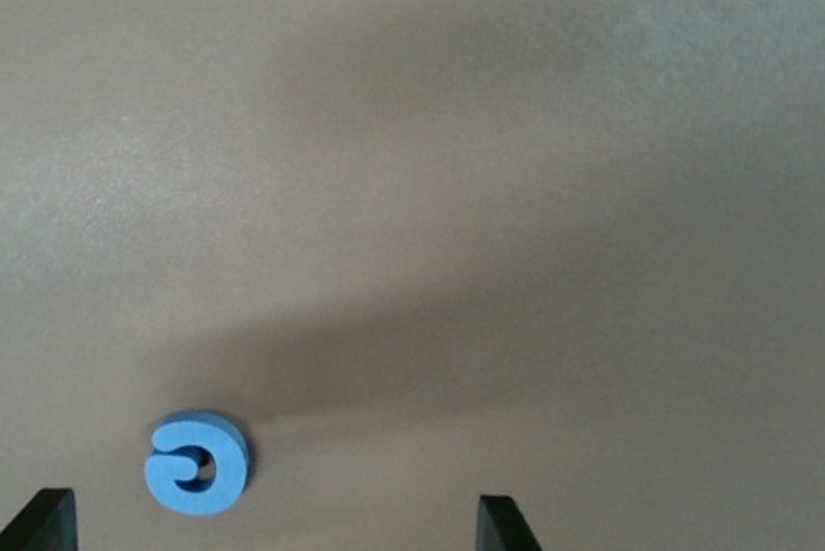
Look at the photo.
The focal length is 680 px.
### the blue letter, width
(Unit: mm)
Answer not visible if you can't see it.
~34 mm

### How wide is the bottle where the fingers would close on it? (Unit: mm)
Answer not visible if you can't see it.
not visible

